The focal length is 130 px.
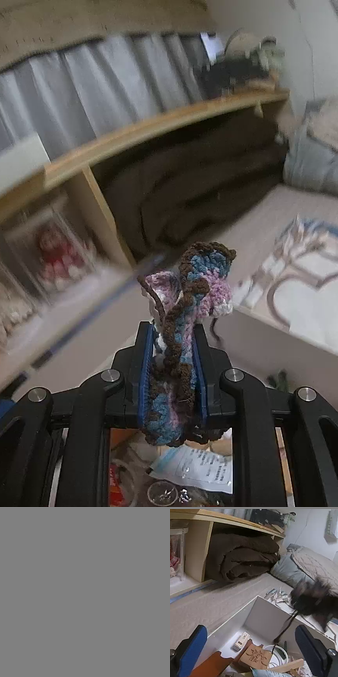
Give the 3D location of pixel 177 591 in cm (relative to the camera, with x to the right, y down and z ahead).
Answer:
(-27.1, -0.7, 39.0)

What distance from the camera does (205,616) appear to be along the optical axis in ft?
1.232

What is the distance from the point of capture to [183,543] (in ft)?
1.211

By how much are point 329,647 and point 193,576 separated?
0.555 m

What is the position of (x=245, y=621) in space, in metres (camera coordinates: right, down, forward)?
(-0.025, 0.084, 0.369)

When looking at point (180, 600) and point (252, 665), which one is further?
point (180, 600)

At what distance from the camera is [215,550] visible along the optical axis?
42.6 cm

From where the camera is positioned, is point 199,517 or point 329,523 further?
point 329,523

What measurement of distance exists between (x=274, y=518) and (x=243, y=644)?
1085 millimetres

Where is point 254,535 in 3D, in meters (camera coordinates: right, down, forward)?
(0.006, -0.373, 0.761)

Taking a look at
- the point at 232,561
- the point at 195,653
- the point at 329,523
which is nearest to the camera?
the point at 195,653

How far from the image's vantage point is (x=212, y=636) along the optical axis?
0.181 metres

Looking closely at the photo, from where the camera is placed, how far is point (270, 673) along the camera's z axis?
0.676 feet

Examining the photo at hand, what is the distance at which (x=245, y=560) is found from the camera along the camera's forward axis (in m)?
0.517

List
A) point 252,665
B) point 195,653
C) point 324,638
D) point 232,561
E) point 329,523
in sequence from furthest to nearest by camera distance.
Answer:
point 329,523 > point 232,561 > point 324,638 > point 252,665 > point 195,653

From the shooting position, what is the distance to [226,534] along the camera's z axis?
1.573ft

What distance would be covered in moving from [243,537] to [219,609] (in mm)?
315

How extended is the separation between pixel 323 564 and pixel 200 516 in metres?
0.927

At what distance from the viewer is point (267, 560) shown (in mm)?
711

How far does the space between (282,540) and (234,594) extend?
0.983 meters

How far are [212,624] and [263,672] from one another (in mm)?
220

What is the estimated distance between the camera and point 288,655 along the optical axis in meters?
0.320

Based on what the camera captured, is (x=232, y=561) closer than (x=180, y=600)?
No
